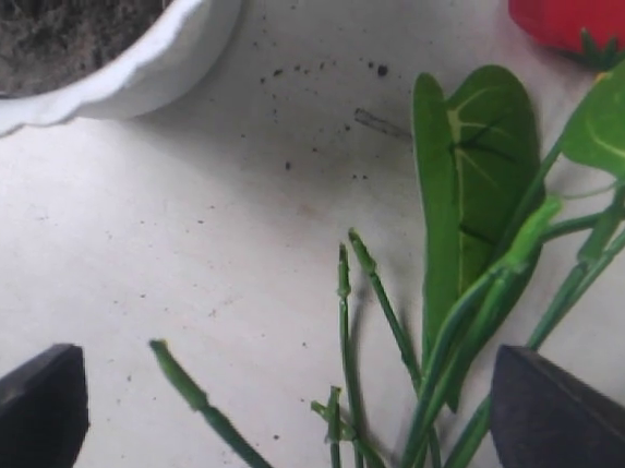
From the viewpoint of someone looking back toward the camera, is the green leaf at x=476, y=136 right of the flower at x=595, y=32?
Yes
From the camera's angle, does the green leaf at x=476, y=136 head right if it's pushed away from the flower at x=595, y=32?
No
